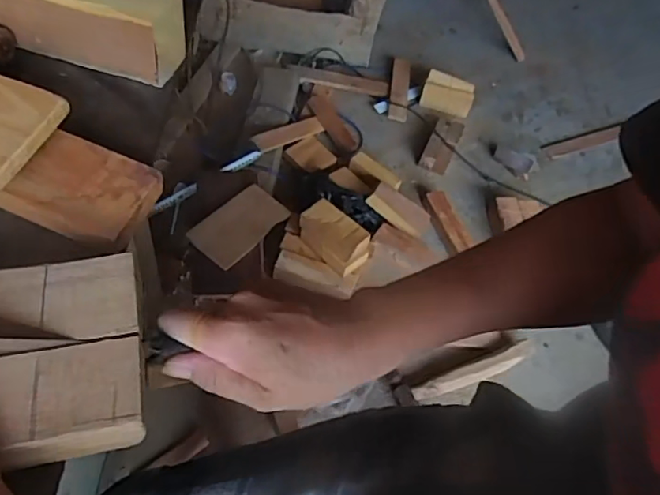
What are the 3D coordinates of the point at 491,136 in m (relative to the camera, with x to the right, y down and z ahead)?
(0.440, -0.308, 1.579)

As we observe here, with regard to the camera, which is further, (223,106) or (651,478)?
(223,106)

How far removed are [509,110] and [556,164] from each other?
0.740 feet

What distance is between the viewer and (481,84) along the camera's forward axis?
1.753 meters

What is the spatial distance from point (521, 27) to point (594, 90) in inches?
12.58

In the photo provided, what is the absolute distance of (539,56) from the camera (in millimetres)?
1892

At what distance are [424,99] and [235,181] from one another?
2.140 ft

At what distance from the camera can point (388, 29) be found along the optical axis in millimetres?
1834

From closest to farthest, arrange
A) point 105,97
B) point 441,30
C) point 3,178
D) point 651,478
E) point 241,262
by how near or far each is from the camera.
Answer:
point 651,478 → point 3,178 → point 105,97 → point 241,262 → point 441,30

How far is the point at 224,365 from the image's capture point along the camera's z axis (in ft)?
1.037

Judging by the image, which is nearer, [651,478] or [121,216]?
[651,478]

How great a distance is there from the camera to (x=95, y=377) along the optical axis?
27.8 centimetres

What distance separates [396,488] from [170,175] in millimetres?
1064

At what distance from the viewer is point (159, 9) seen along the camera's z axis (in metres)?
0.412

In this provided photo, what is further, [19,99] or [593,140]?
[593,140]

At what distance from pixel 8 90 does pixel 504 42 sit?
183.4 centimetres

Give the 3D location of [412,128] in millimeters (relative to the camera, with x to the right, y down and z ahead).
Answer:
(230, -338, 1600)

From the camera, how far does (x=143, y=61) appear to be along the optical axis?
0.423m

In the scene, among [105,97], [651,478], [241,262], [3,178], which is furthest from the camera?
[241,262]

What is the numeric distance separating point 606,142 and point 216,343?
1.603 metres

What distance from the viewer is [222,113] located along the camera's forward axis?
1531mm

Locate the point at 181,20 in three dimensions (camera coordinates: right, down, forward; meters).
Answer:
(-0.117, -0.180, 0.426)

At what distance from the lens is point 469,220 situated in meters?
1.397
